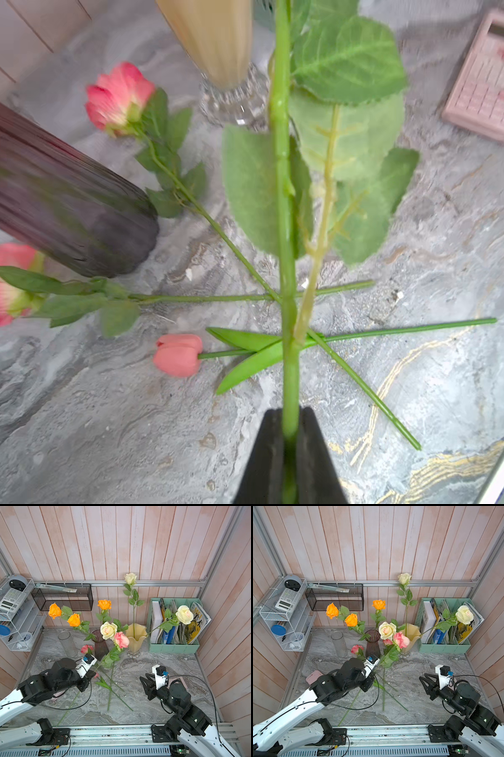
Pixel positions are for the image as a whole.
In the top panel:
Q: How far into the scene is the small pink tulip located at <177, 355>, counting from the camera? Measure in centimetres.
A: 25.7 centimetres
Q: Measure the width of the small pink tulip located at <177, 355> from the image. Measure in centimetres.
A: 4.0 centimetres
